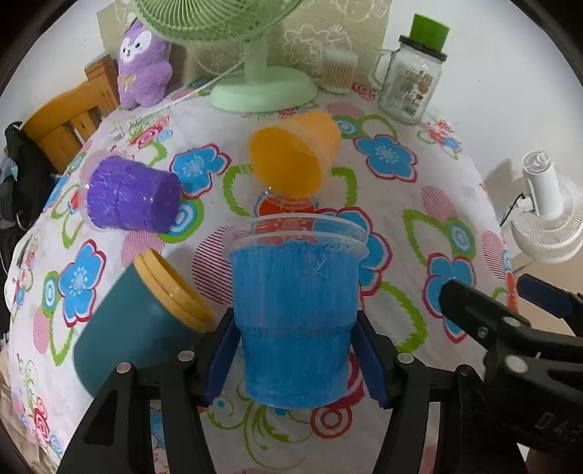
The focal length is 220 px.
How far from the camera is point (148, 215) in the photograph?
143 millimetres

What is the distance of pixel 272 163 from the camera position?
6.78 inches

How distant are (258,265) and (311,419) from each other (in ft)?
0.386

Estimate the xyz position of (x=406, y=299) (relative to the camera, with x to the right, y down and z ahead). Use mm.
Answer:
(92, 37, 163)

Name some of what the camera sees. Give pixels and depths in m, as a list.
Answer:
- teal cup [139,317]: 0.096 m
- flowered tablecloth [401,204]: 0.204 m
- orange cup [292,156]: 0.156 m
- purple cup [131,195]: 0.135 m
- blue cup [295,317]: 0.087 m

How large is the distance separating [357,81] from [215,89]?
26.9 cm

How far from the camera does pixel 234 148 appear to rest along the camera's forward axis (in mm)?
228

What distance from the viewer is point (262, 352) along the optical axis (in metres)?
0.090

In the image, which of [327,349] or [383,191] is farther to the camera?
[383,191]

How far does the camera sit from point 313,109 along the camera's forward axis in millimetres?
272

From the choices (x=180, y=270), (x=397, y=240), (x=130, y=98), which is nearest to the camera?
(x=180, y=270)

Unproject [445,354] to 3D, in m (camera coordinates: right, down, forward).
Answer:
(0.128, 0.085, 0.143)

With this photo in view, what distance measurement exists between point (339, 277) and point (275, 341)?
38 millimetres

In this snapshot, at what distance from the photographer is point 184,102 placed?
0.288m

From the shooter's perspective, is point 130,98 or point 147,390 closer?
point 147,390

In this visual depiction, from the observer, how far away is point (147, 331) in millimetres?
96

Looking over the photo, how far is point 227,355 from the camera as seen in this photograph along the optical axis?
9.2cm

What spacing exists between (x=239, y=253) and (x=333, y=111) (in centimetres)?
28.2
